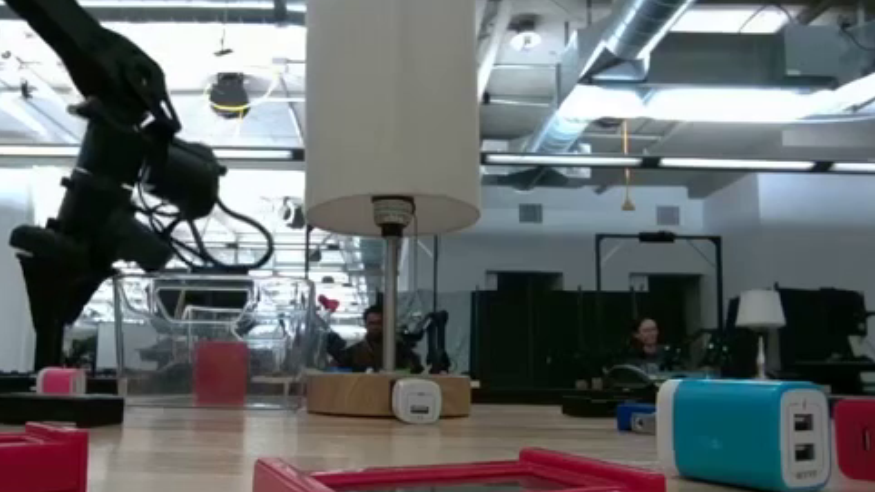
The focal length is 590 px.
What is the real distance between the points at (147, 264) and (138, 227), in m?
0.035
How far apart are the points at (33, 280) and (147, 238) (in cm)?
10.5
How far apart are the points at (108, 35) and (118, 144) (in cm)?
10.4
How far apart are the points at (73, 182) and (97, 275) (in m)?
0.108
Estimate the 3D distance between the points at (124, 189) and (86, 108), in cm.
7.8
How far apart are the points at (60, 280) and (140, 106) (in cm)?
18.5
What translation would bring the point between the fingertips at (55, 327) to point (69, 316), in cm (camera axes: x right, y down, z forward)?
-0.1, -1.1, 3.0
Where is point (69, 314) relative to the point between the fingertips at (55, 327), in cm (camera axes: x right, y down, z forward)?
-0.1, -1.2, 3.0
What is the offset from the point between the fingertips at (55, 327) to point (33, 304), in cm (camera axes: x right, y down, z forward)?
0.4, -2.3, -4.4
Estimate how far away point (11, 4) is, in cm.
53.1
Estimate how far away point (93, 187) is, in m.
0.555
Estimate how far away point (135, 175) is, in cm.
57.9
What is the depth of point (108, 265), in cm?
63.9
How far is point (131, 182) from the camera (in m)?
0.578
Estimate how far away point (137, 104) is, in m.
0.569
